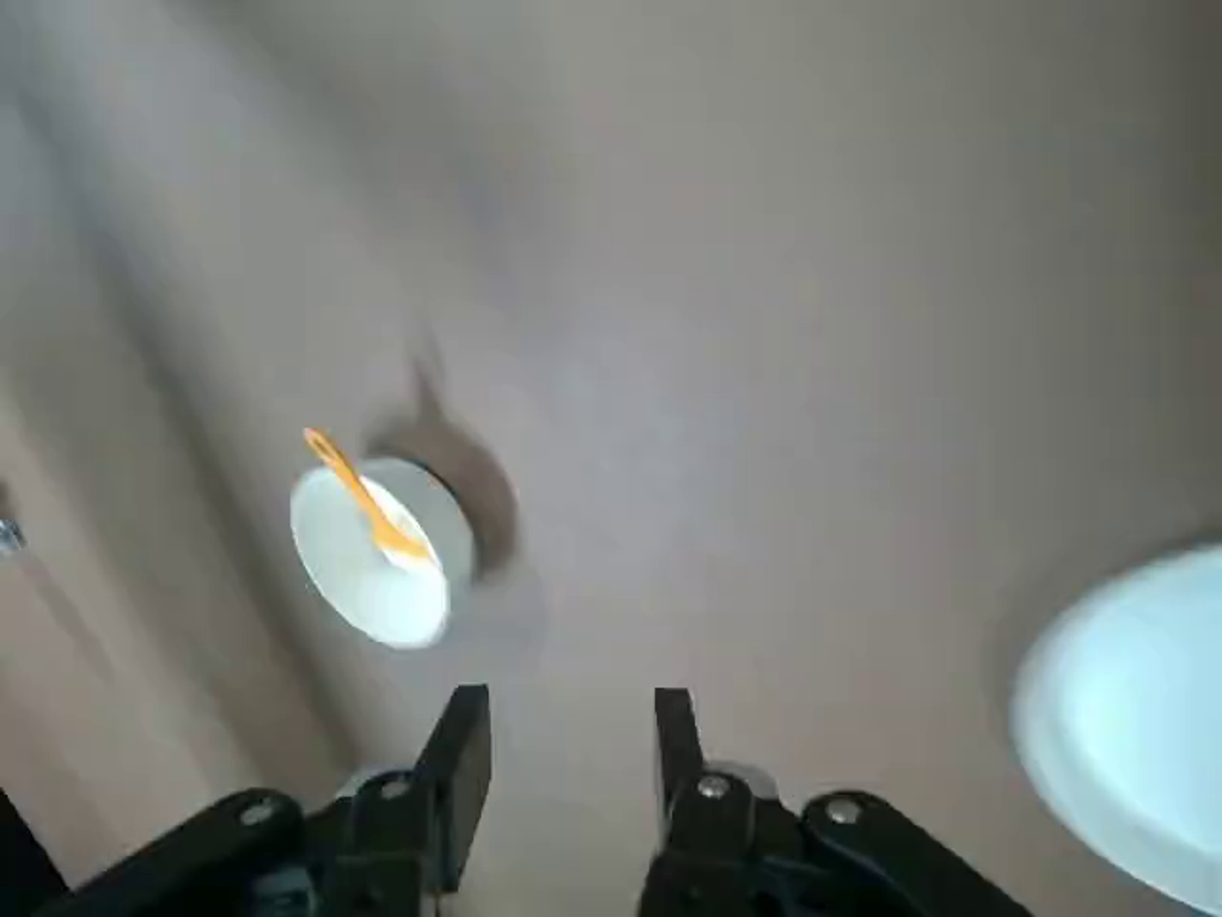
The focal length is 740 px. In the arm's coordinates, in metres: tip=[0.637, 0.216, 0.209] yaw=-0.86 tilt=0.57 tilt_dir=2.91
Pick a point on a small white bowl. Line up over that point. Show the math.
Small white bowl: at (392, 597)
Spot straight below the gripper: (811, 406)
Offset right in the picture ≈ -0.247 m
Offset up in the picture ≈ -0.164 m
Picture right, in the arm's axes = (cos(yaw), sin(yaw)) = (cos(-0.86), sin(-0.86)) = (0.652, -0.758)
Picture up, in the arm's axes = (-sin(yaw), cos(yaw)) = (0.758, 0.652)
Move = offset right × picture right + offset up × picture up = -0.247 × (0.652, -0.758) + (-0.164) × (0.758, 0.652) = (-0.285, 0.080) m
Target = tip + move = (0.637, 0.216) + (-0.285, 0.080) = (0.352, 0.296) m
Distance to move = √((-0.285)² + 0.080²) = 0.296 m
Lined up before moving (within 0.02 m)? 0.296 ≥ 0.02, so no
